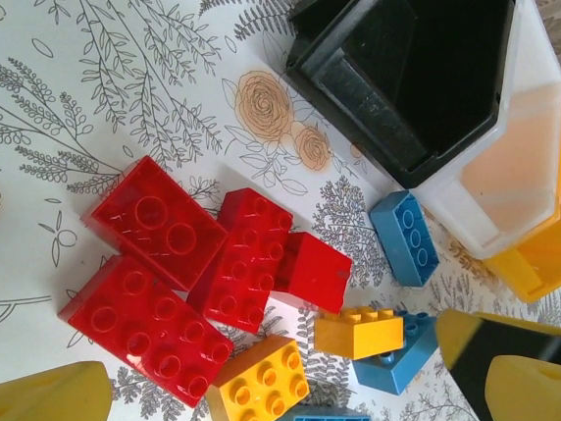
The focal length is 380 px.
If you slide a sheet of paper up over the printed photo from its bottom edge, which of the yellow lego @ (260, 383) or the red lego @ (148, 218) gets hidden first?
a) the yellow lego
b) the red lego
a

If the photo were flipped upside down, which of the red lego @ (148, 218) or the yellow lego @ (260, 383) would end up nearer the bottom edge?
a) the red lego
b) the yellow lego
a

